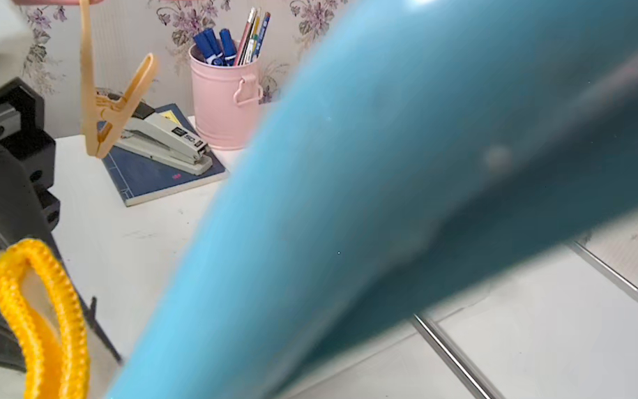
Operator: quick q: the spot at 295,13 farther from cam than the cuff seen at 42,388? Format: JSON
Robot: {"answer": true}
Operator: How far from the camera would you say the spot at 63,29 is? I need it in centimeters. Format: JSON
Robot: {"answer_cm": 64.6}
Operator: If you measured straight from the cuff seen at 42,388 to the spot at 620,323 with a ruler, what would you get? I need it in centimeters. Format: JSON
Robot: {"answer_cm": 54.4}
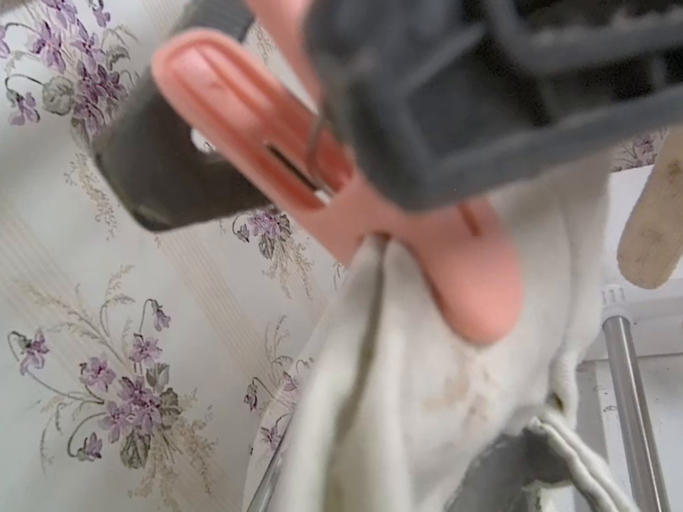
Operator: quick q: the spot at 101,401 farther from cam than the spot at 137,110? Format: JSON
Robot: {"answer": true}
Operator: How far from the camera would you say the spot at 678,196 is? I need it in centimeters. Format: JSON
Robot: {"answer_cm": 26.8}
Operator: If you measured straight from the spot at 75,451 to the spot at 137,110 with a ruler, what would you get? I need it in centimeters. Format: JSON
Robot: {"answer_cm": 28.8}
